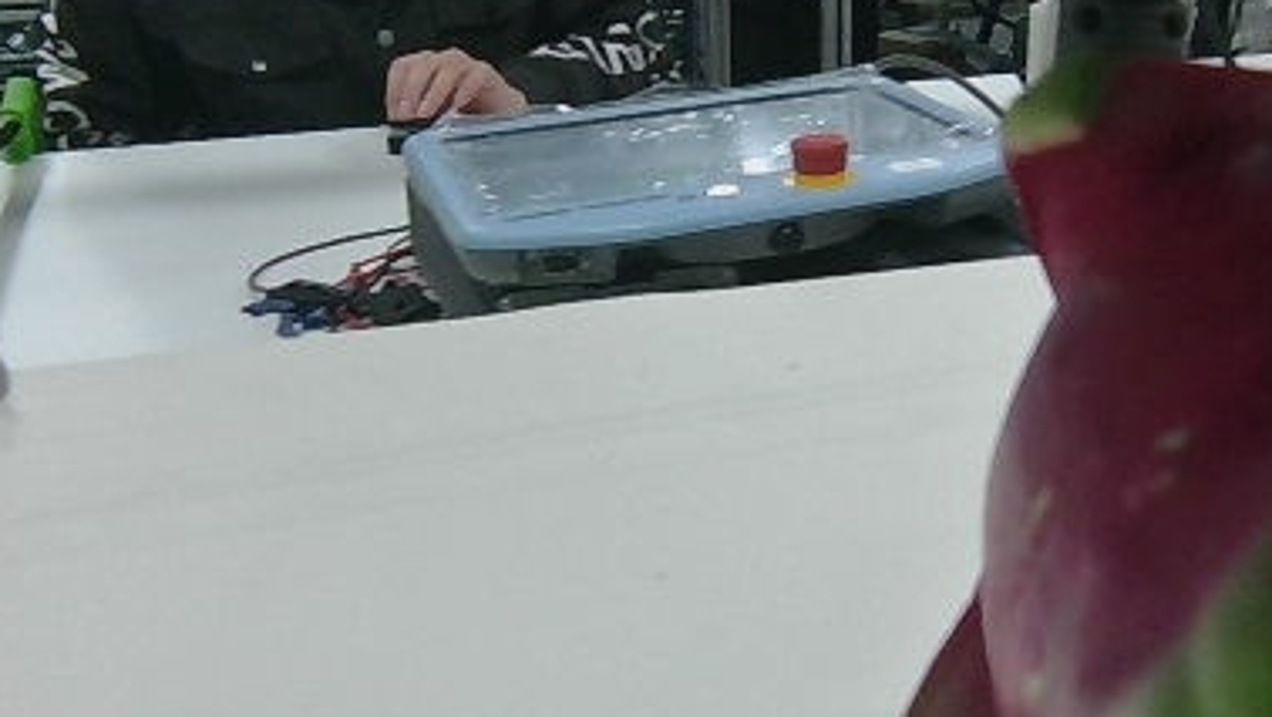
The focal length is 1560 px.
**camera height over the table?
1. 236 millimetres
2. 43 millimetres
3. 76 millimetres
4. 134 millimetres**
1. 236 millimetres

